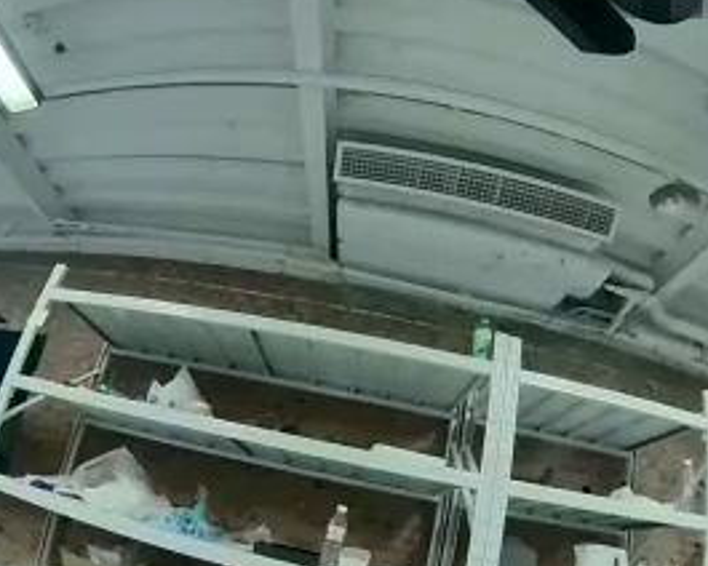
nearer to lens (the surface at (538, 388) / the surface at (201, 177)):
the surface at (538, 388)
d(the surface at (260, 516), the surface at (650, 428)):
1.79 metres
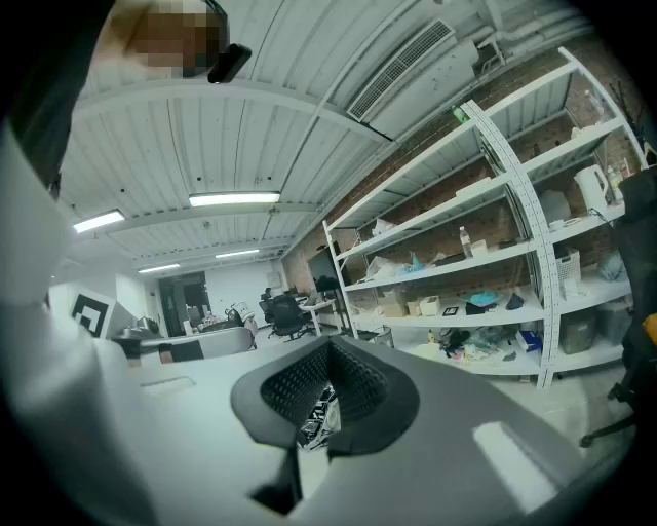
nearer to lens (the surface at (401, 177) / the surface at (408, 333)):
the surface at (401, 177)
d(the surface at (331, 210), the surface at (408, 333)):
2.44 metres
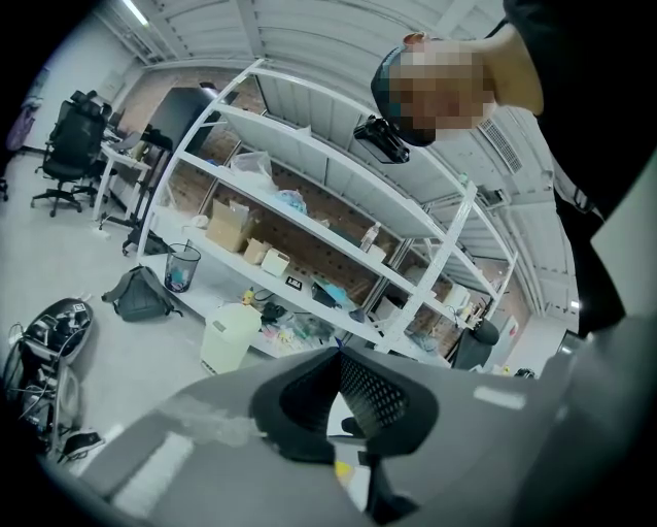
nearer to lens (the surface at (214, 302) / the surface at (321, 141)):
the surface at (214, 302)
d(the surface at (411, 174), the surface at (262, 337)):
1.67 metres
